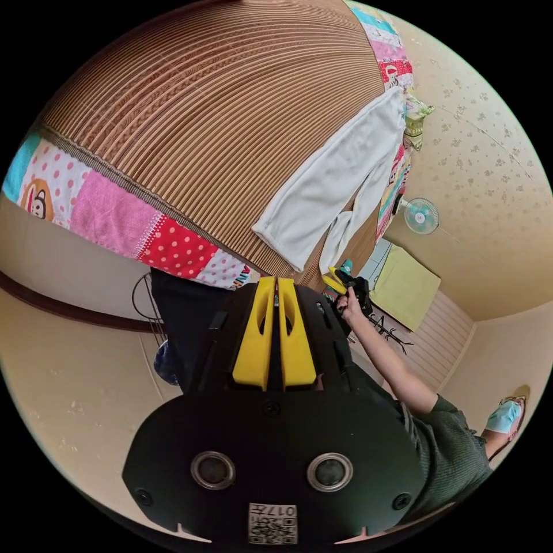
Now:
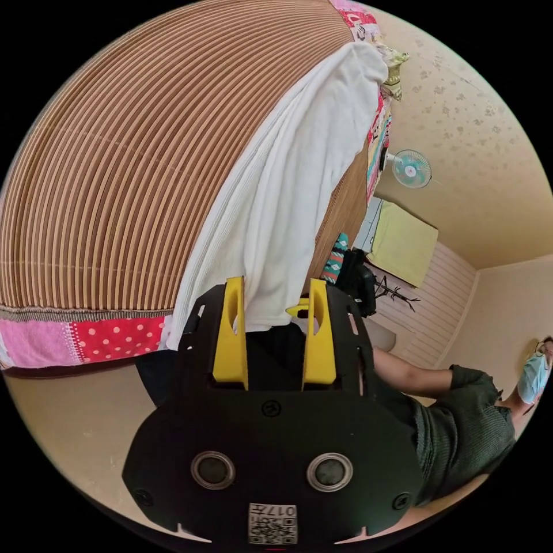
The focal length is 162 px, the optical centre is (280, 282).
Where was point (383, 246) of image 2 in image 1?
[386, 286]
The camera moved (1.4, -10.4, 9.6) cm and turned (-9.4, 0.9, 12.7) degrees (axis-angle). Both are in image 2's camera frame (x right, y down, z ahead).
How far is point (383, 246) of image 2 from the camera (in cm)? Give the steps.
Same point in image 1: (386, 286)
Lens distortion: too large to triangulate
Estimated depth ≈ 181.2 cm
